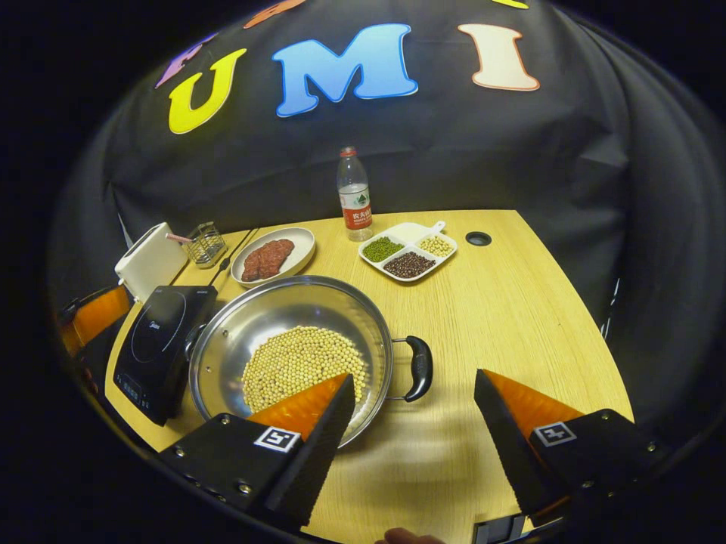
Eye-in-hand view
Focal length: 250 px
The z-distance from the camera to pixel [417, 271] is 39.9 centimeters.
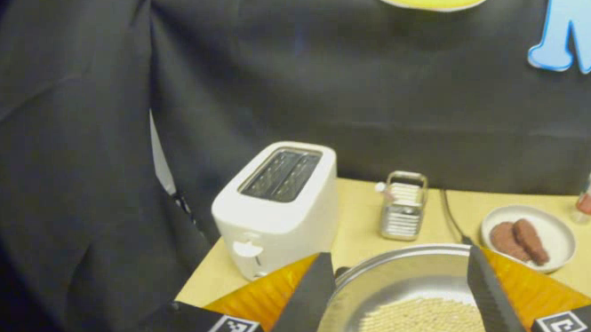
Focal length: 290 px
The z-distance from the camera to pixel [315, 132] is 66.7 centimeters.
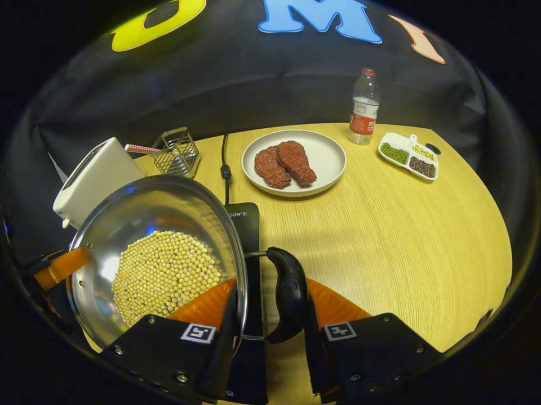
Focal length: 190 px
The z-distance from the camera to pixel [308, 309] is 9.1 centimeters.
